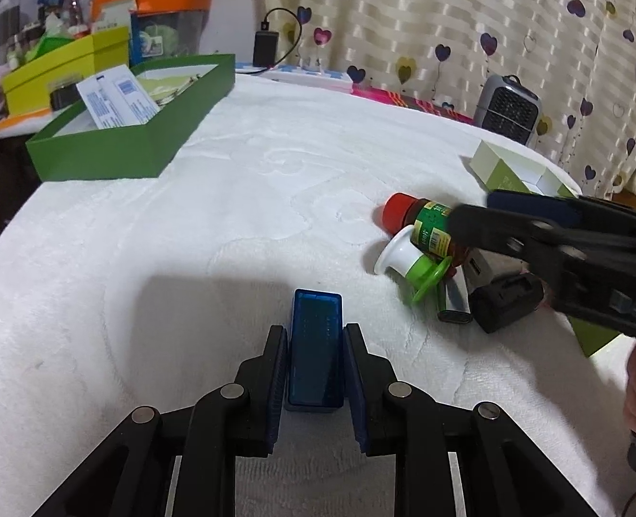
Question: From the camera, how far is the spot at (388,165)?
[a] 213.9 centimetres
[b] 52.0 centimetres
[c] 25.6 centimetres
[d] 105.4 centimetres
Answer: [c]

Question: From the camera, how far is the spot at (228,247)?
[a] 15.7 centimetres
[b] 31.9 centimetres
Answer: [a]

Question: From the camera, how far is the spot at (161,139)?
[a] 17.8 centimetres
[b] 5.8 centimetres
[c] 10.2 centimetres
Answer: [a]

